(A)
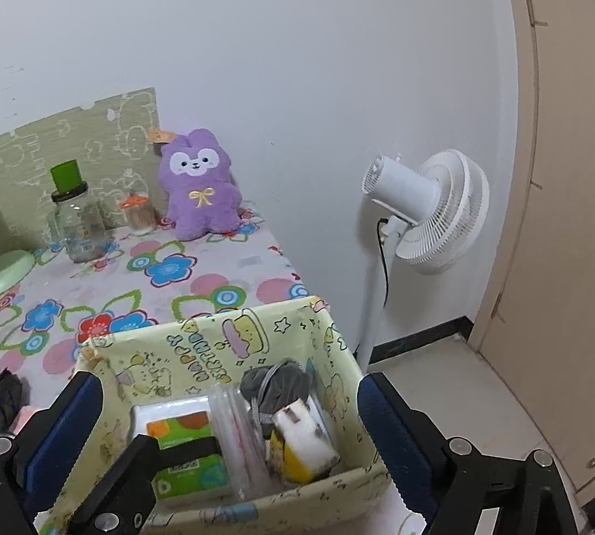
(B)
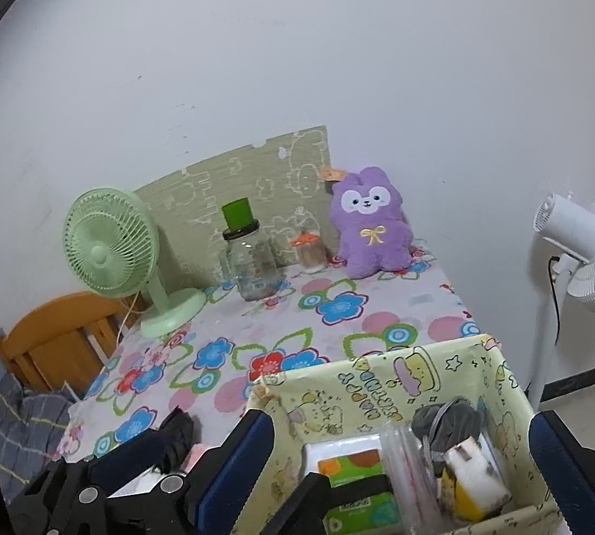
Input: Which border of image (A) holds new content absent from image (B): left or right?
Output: right
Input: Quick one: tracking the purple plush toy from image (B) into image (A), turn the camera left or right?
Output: left
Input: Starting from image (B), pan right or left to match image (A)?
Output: right
